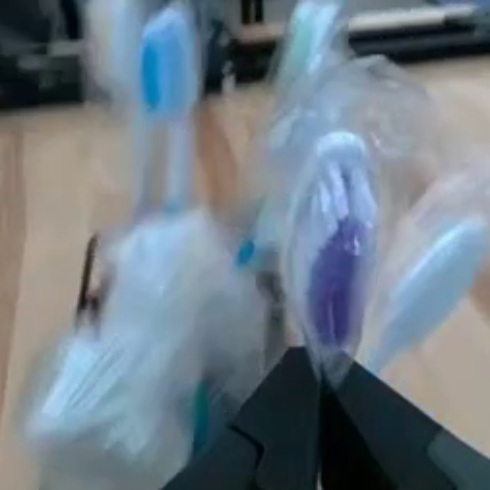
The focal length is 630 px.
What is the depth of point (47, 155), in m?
0.532
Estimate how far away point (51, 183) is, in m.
0.496
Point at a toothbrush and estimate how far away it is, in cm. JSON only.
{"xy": [171, 47], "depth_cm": 17.6}
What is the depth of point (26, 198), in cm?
47.8
